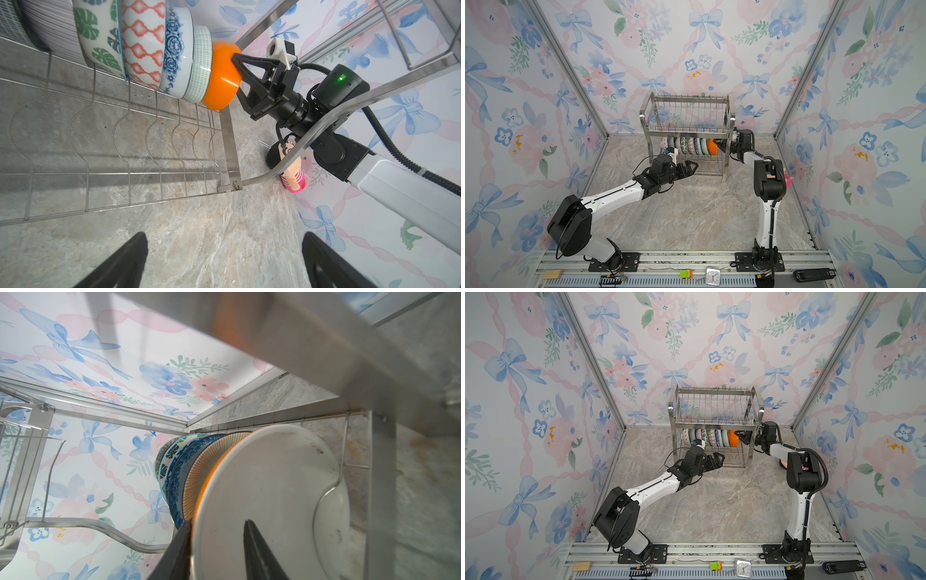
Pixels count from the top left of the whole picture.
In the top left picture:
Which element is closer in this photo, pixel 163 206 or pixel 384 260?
pixel 163 206

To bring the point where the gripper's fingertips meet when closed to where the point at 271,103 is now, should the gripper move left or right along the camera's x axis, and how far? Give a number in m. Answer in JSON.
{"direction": "right", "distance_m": 0.073}

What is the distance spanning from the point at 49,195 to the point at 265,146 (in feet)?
1.631

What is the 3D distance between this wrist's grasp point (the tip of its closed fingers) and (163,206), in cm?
19.3

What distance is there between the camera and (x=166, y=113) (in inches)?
12.13

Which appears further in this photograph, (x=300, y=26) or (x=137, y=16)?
(x=300, y=26)

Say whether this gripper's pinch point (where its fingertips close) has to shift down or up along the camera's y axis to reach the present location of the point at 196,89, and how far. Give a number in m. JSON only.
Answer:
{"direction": "up", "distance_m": 0.135}

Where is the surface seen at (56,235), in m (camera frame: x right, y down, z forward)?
(-0.179, 0.087, 0.169)

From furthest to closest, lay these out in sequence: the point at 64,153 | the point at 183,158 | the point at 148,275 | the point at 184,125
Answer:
1. the point at 184,125
2. the point at 183,158
3. the point at 148,275
4. the point at 64,153

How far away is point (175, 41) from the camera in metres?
0.202

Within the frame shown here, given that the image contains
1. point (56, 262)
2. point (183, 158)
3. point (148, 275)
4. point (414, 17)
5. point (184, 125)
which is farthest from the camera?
point (414, 17)

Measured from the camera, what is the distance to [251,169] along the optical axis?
1.491 feet

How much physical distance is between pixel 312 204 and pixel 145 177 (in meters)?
0.598

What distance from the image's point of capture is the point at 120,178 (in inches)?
8.84

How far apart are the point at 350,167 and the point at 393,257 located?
0.448 meters

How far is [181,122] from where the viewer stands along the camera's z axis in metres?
0.321

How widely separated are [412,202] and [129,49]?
39.7cm

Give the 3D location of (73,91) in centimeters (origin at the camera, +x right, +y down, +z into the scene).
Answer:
(-20.4, -7.0, 21.4)

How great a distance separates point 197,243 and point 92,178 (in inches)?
7.26

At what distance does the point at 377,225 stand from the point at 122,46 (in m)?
0.728

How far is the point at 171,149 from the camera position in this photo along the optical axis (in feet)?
0.962

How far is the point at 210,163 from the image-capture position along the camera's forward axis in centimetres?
34.9

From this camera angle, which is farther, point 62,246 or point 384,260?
point 384,260

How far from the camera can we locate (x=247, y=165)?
44.6 centimetres

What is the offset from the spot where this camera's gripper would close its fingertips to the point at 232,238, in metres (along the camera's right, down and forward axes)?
(0.012, 0.125, 0.242)

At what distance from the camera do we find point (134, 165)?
0.242 meters

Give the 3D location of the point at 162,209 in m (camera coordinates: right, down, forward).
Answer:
(-0.100, 0.091, 0.253)
